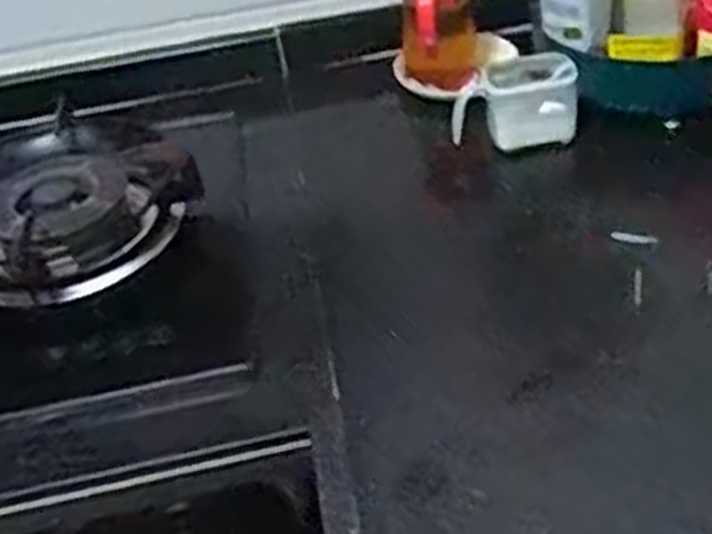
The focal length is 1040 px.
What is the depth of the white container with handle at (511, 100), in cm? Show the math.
Opposite edges: (453, 103), (577, 103)
Real span ≈ 13.3 cm
Apparent span = 577 - 453 = 124 px
Distance from the camera = focal length · real span / apparent span = 1040 · 13.3 / 124 = 111.5 cm
